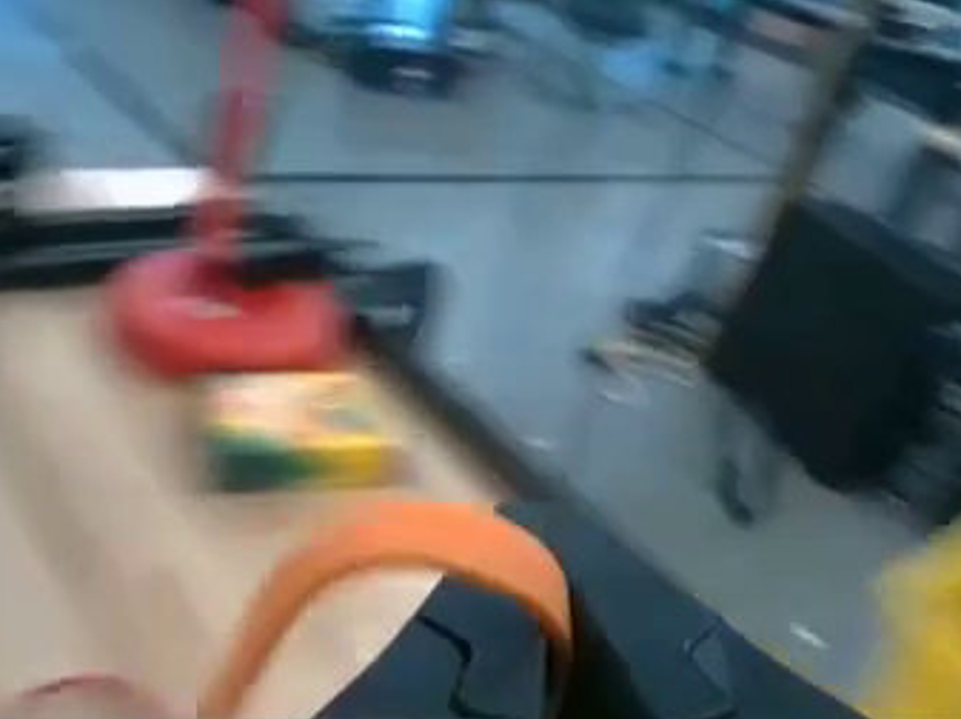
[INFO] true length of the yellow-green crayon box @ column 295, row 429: 10.3 cm.
